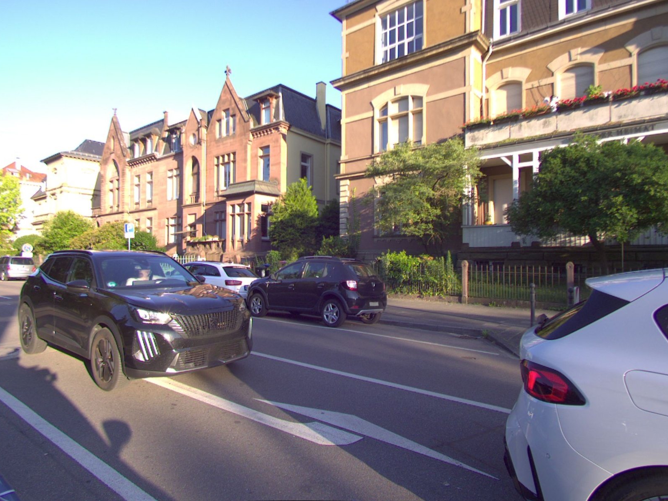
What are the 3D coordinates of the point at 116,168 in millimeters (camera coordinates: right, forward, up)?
(-22087, 40666, 8049)

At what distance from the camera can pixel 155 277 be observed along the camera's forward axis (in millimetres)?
6226

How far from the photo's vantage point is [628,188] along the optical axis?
1106cm

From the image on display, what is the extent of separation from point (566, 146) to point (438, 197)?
5088 mm

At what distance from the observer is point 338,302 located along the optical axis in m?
9.41

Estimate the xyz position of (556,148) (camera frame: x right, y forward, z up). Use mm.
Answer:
(6938, 13625, 3117)

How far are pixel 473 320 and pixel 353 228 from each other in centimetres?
1197

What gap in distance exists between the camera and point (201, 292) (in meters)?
4.81

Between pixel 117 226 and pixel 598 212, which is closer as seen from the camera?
pixel 598 212

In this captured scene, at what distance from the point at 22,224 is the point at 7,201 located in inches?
196

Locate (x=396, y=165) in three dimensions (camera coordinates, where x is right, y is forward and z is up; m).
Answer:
(2.49, 17.05, 3.32)

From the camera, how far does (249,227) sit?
2618 centimetres

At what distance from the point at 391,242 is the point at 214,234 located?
1562 centimetres

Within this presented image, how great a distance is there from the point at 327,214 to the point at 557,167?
599 inches

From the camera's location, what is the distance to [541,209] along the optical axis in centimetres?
1303

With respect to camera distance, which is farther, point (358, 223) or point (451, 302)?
point (358, 223)

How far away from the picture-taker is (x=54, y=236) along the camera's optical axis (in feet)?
115

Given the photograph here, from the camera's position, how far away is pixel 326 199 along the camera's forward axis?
101ft

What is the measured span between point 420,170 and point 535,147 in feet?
14.0

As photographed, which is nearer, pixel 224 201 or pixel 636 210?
pixel 636 210

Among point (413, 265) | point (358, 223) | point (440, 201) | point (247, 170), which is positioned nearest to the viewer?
point (413, 265)

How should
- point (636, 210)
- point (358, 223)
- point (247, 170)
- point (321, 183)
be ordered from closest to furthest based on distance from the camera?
1. point (636, 210)
2. point (358, 223)
3. point (247, 170)
4. point (321, 183)

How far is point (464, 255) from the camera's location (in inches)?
695
